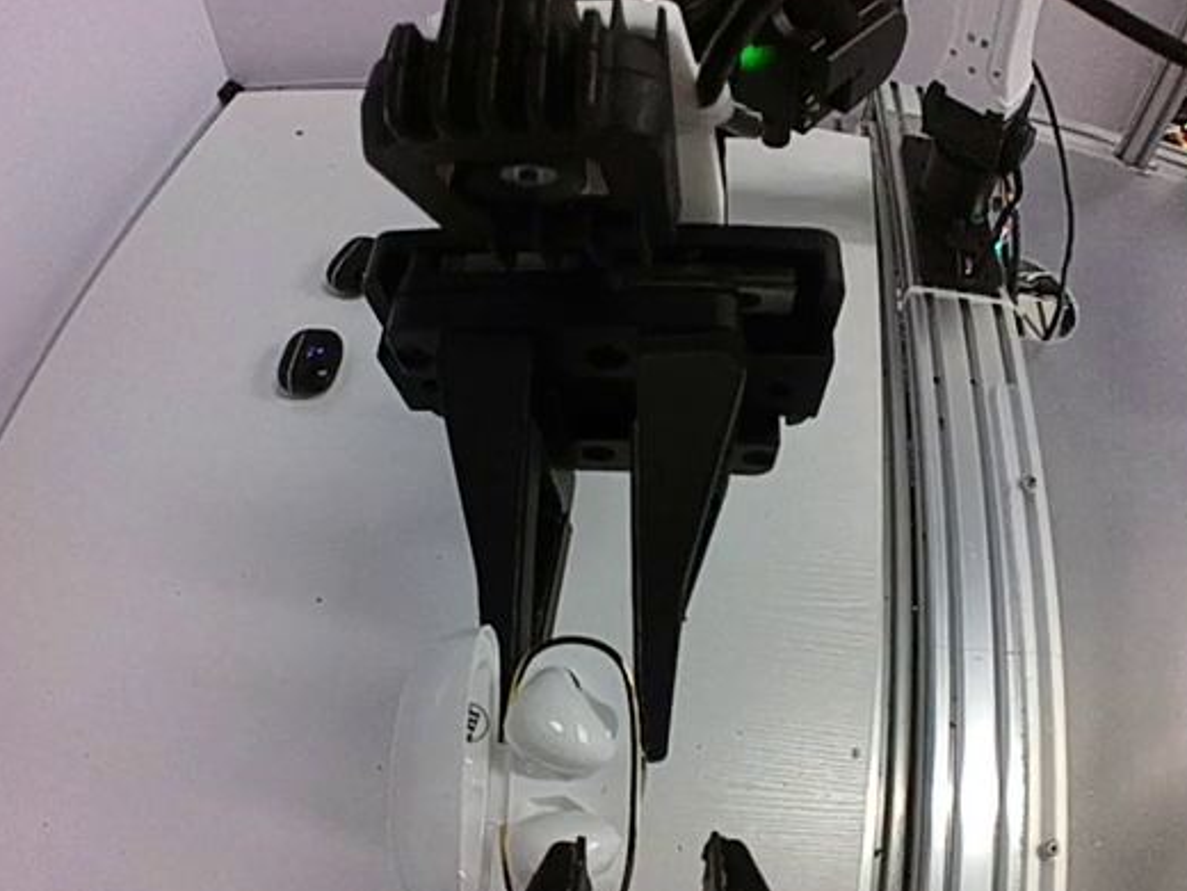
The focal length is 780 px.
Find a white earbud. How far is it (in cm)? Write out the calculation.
Pixel: (560, 732)
Edge pixels: (524, 686), (587, 776)
Size in the image = √((587 − 524)² + (776 − 686)²) = 110 px
True size ≈ 1.8 cm
Distance = focal length × true size ÷ size in the image = 780 × 1.8 ÷ 110 = 12.8 cm
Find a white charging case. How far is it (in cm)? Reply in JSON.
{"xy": [462, 784], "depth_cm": 11.1}
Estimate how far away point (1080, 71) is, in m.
0.663
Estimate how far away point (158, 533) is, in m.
0.466
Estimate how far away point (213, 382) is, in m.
0.532
